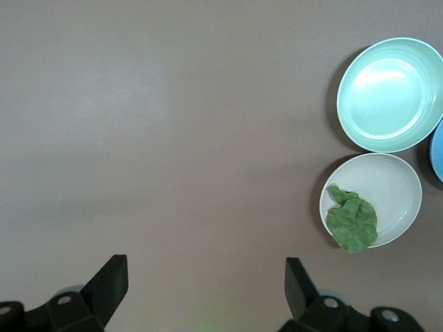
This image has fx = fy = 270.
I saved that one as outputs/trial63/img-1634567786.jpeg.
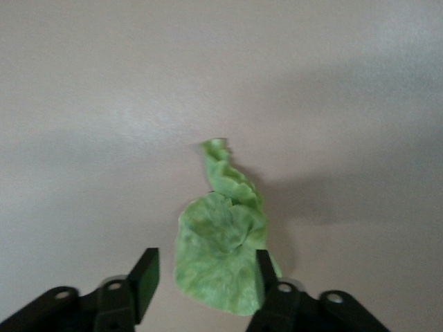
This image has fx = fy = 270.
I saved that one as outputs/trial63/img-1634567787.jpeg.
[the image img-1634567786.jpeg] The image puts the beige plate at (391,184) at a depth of 53.0 cm.
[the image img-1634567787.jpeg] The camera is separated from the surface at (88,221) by 25.2 cm.
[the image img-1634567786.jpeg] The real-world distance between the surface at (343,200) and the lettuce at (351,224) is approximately 5.2 cm.
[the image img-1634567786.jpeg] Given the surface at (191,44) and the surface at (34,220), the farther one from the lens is the surface at (34,220).
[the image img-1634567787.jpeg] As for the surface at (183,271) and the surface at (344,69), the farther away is the surface at (183,271).
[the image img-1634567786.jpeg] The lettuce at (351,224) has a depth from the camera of 53.7 cm.
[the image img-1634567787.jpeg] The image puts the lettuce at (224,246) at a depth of 23.0 cm.
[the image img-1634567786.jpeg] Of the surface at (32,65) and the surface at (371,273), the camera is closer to the surface at (32,65).
